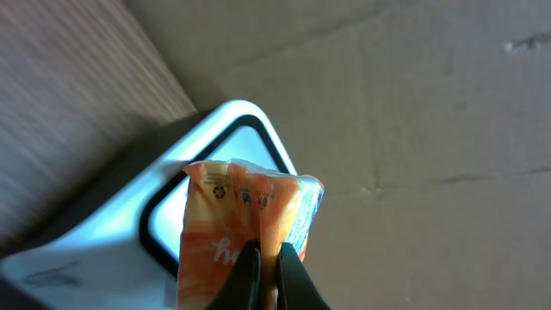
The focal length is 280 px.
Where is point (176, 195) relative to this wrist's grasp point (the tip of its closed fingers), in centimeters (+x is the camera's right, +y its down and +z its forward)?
(-4.2, -1.7, 2.8)

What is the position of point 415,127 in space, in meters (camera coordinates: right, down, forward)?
(0.105, -0.020, 0.205)

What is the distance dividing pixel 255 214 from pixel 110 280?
68 millimetres

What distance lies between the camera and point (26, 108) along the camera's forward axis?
14.1 cm

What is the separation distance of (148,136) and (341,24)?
0.151m

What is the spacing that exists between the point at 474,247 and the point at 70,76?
346 millimetres

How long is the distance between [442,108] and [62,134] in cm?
23.7

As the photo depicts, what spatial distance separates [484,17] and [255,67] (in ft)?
0.475

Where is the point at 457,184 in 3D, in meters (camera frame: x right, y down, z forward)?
(0.149, 0.025, 0.223)

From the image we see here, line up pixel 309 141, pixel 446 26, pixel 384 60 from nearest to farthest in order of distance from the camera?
pixel 446 26
pixel 384 60
pixel 309 141

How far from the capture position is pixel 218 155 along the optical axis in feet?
0.448

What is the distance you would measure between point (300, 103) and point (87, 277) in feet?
0.566

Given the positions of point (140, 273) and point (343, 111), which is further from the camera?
point (343, 111)

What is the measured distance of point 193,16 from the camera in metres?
0.204

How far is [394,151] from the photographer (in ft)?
0.731

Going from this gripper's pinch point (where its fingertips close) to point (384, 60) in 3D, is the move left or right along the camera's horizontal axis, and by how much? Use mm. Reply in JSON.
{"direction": "right", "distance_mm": 74}

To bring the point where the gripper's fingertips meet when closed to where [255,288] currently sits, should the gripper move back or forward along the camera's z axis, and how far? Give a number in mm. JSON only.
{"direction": "back", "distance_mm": 26}

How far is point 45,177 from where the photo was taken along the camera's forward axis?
5.61 inches

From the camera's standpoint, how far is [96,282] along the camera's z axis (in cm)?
11.1

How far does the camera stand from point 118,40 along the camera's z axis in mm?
191

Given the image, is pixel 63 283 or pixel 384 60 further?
pixel 384 60

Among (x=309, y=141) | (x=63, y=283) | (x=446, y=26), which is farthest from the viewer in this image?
(x=309, y=141)

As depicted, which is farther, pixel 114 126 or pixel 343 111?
pixel 343 111

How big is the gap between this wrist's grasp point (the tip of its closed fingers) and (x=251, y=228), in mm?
12

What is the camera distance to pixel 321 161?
0.252 m

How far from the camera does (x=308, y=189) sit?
97 millimetres

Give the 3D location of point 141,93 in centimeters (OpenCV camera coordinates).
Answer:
(-9.4, -4.3, 19.9)
